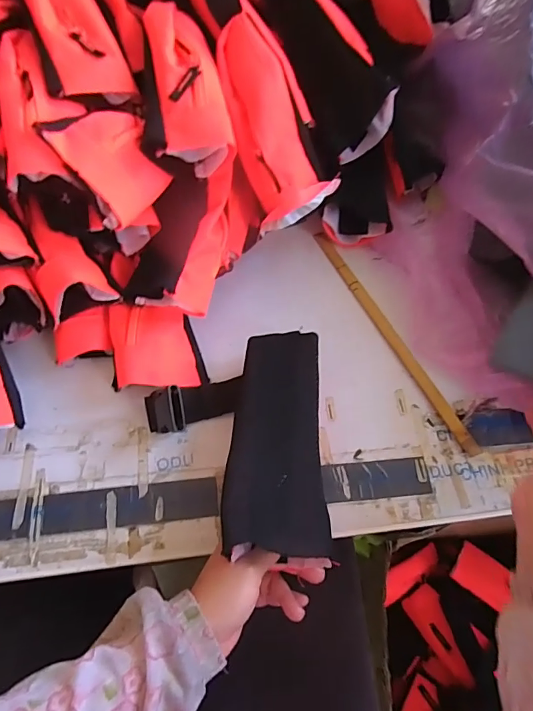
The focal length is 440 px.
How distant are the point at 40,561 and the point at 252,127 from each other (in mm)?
484

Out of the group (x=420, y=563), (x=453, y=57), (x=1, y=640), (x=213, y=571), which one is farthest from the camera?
(x=420, y=563)

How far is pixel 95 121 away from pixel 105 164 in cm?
5.1

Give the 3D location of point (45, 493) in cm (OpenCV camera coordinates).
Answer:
(-22.2, 13.9, 43.9)

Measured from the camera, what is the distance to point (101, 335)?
48.6 centimetres

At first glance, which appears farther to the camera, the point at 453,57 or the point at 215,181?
the point at 453,57

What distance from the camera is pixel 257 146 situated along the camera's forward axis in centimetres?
46.5

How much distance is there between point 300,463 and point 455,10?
2.063 feet

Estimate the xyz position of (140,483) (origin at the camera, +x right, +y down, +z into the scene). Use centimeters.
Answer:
(-12.9, 13.1, 44.8)

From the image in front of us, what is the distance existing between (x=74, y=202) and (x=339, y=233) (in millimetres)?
327

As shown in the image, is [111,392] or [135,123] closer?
[135,123]

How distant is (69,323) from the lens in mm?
479

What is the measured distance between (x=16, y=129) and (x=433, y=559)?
104.8 centimetres

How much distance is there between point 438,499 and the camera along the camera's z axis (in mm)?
457

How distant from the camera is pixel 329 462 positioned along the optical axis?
46.6cm

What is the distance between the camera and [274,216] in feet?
1.61

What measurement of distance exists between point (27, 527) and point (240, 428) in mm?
228

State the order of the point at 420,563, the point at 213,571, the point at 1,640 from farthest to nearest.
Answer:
the point at 420,563 > the point at 1,640 > the point at 213,571

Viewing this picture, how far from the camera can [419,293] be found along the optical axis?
0.54m

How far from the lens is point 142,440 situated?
46.9cm

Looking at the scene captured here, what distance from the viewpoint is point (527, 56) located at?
45.1 cm

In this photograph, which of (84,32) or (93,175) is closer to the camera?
(93,175)

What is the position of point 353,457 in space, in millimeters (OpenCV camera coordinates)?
(93, 110, 471)
